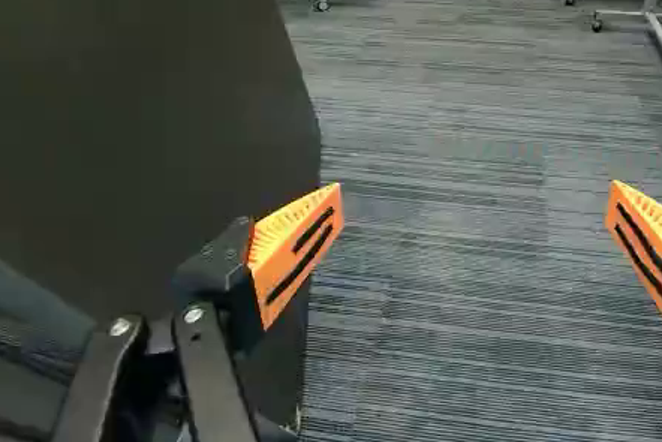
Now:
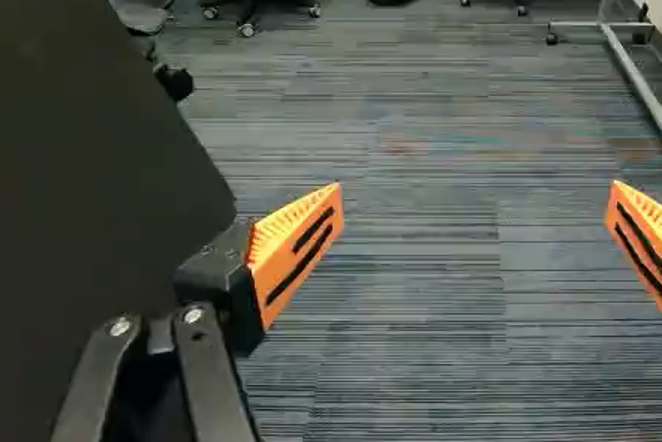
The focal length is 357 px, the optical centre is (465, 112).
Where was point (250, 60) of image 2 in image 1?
[323, 31]
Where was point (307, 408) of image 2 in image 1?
[382, 294]
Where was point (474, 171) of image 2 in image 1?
[521, 132]
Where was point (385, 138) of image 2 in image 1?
[443, 100]
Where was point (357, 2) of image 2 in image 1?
out of view
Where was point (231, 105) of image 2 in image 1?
[311, 65]
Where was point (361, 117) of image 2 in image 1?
[422, 82]
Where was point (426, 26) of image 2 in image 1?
[479, 9]
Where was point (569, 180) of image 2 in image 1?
[609, 146]
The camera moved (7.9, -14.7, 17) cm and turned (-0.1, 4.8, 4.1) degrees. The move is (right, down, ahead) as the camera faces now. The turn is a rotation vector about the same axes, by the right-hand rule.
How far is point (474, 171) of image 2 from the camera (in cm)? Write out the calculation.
In image 1: (521, 132)
Lens distortion: small
Corrected for the turn = (521, 132) rotated by (0.1, -4.8, -4.1) degrees = (492, 128)
Parallax in y = 128 − 171 = -43 px
Pixels from centre = 128 − 112 = 16 px
Depth = (focal length × move down − pixels from centre × move ahead) ÷ parallax = (357 × (-14.7) − 16 × 17) ÷ (-43) = (-5247.9 − 272) ÷ (-43) = -5519.9 ÷ (-43) = 128.4 cm
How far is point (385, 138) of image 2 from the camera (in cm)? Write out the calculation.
In image 1: (443, 100)
Lens distortion: small
Corrected for the turn = (443, 100) rotated by (0.1, -4.8, -4.1) degrees = (412, 102)
Parallax in y = 102 − 138 = -36 px
Pixels from centre = 102 − 112 = -10 px
Depth = (focal length × move down − pixels from centre × move ahead) ÷ parallax = (357 × (-14.7) − (-10) × 17) ÷ (-36) = (-5247.9 − (-170)) ÷ (-36) = -5077.9 ÷ (-36) = 141.1 cm
